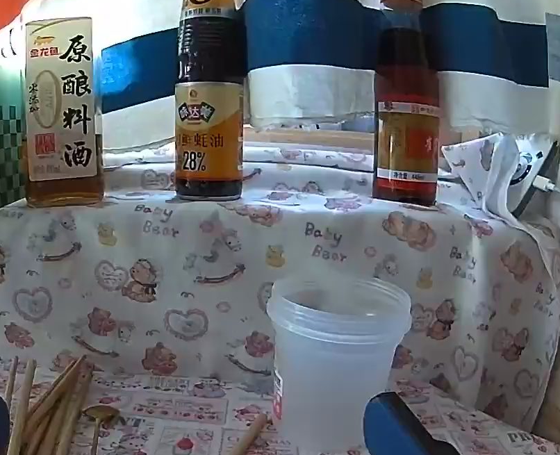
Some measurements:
> distance from camera to point (413, 353)?
14.1 inches
> distance from camera to point (148, 427)?
10.4 inches
> distance from camera to point (353, 280)?
12.8 inches
> distance from camera to point (443, 378)?
14.2 inches
> distance from camera to point (12, 2)?
13.6 inches
> distance from camera to point (548, 207)?
14.4 inches
> How far is it from point (353, 280) over to point (12, 2)?
17.2 inches
> What's the range from the camera to point (353, 216)?
13.1 inches
